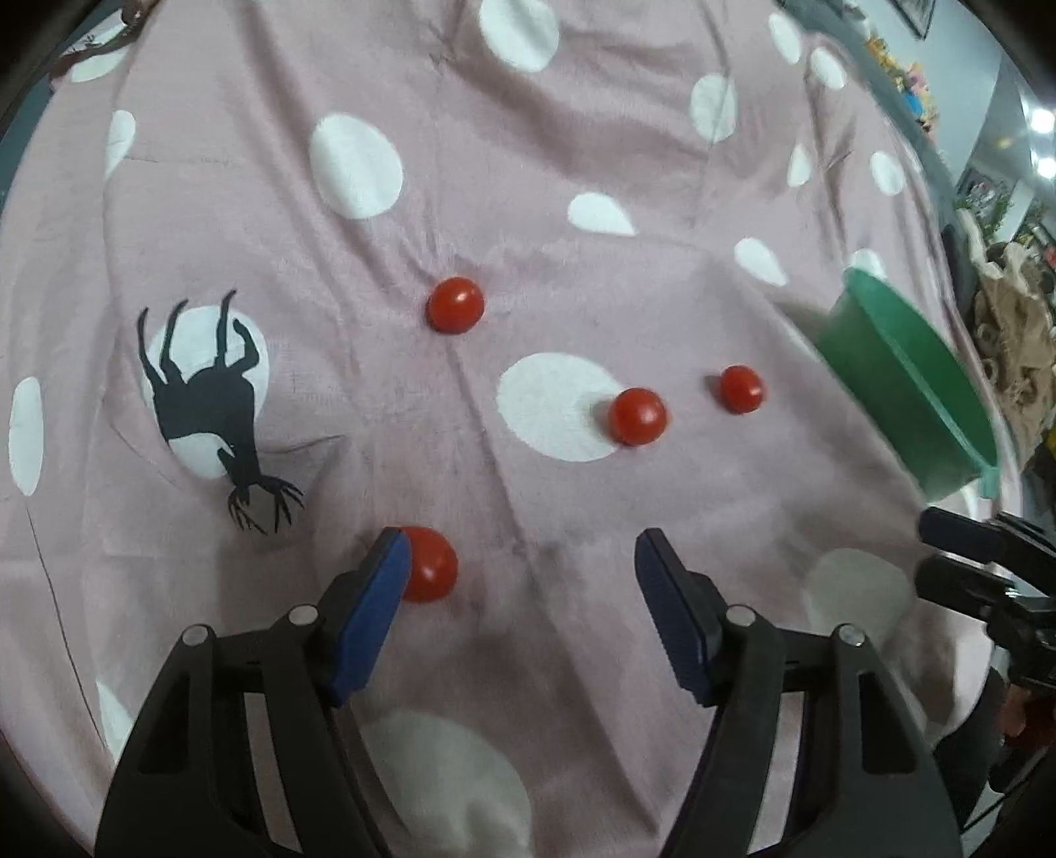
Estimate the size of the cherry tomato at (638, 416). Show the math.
Actual size ≈ 2.7 cm
Opposite edges: (638, 388), (638, 445)
Size in the image = 445 − 388 = 57 px
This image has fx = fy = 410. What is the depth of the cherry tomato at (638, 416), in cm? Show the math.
Depth = focal length × actual size ÷ size in the image = 410 × 2.7 ÷ 57 = 19.4 cm
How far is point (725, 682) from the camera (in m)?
0.060
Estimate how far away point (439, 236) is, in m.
0.215
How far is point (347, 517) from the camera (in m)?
0.120
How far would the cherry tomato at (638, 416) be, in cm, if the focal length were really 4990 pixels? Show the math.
Depth = focal length × actual size ÷ size in the image = 4990 × 2.7 ÷ 57 = 236.4 cm
